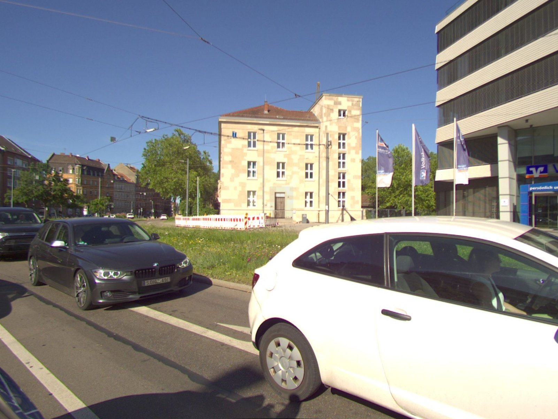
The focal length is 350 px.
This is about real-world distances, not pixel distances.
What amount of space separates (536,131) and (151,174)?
54134 millimetres

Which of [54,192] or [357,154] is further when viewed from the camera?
[54,192]

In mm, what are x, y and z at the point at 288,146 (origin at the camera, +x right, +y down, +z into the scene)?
(1208, -7607, 42944)

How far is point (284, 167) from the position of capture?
43.0 meters

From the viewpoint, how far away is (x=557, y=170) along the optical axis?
27440 mm

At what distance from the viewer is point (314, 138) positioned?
43.5m

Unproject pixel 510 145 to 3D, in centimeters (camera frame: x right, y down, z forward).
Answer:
(1902, -510, 2859)

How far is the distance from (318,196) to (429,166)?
69.2 feet

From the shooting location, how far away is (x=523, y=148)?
1151 inches

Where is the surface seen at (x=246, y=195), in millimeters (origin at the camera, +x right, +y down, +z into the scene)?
(-3955, -1608, 41963)

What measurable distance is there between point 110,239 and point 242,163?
35122mm

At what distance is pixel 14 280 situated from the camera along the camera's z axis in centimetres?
796

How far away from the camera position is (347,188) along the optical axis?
42.6 meters

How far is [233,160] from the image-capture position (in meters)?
41.8

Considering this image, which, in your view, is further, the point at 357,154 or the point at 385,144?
the point at 357,154

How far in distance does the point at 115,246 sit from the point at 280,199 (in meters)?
37.2

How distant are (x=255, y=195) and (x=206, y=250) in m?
31.9

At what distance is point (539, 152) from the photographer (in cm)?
2846

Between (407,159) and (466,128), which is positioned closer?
(466,128)

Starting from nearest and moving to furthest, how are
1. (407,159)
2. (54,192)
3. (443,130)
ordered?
1. (443,130)
2. (407,159)
3. (54,192)

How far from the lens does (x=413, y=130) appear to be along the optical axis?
2309 cm

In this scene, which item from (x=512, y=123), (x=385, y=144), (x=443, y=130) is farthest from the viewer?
(x=443, y=130)

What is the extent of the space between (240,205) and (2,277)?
33.5m
